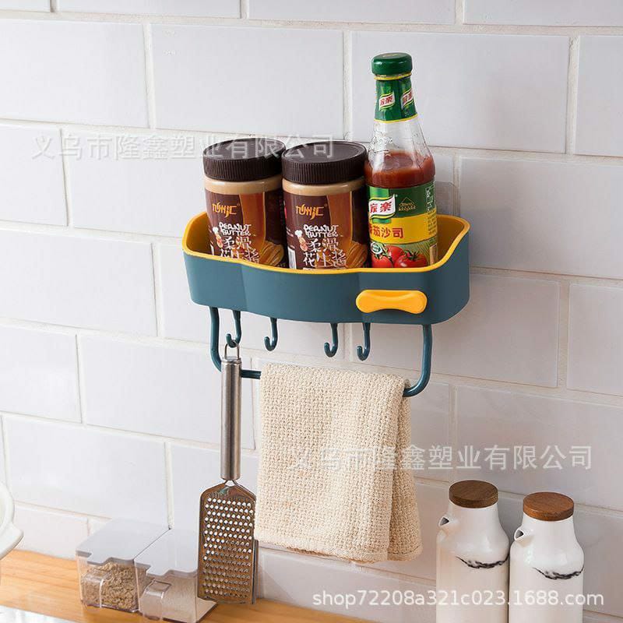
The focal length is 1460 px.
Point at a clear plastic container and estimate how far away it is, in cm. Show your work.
Location: (114, 563)
Edges: (94, 606), (134, 521)
Size in pixels = √((134 − 94)² + (606 − 521)²) = 94 px
Real size ≈ 9.8 cm
Depth = focal length × real size / size in pixels = 1460 × 9.8 / 94 = 152.2 cm
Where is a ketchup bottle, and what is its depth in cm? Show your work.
Location: (399, 172)
Edges: (392, 52), (404, 267)
Size in pixels = √((404 − 392)² + (267 − 52)²) = 215 px
Real size ≈ 18.7 cm
Depth = focal length × real size / size in pixels = 1460 × 18.7 / 215 = 127.0 cm
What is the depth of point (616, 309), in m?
1.320
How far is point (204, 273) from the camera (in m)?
1.353
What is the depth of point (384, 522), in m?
1.348
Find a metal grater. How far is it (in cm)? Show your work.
Location: (227, 510)
Edges: (225, 346), (227, 601)
Size in pixels = √((227 − 225)² + (601 − 346)²) = 255 px
Real size ≈ 26.2 cm
Depth = focal length × real size / size in pixels = 1460 × 26.2 / 255 = 150.0 cm
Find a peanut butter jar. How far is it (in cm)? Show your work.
Location: (245, 199)
Edges: (237, 139), (255, 262)
Size in pixels = √((255 − 237)² + (262 − 139)²) = 124 px
Real size ≈ 11.2 cm
Depth = focal length × real size / size in pixels = 1460 × 11.2 / 124 = 131.9 cm
